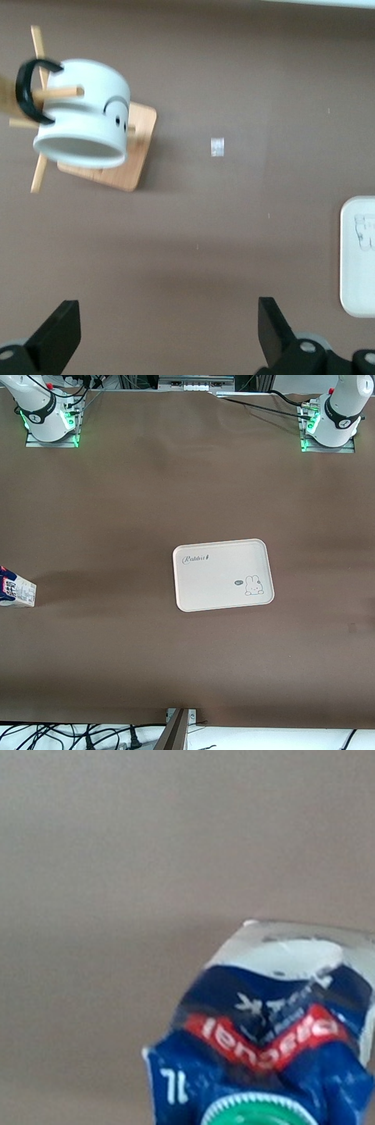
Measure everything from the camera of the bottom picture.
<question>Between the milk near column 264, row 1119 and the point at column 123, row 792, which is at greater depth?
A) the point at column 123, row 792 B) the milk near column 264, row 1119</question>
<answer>A) the point at column 123, row 792</answer>
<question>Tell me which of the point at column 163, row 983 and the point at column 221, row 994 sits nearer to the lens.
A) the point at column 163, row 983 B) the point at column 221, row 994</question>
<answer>B) the point at column 221, row 994</answer>
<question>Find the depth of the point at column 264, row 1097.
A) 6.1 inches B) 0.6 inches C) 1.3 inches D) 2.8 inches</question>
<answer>A) 6.1 inches</answer>
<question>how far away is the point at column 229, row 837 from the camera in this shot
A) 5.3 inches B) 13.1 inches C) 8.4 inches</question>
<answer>B) 13.1 inches</answer>
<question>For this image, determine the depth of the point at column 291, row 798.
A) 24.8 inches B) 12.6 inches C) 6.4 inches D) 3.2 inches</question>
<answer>B) 12.6 inches</answer>
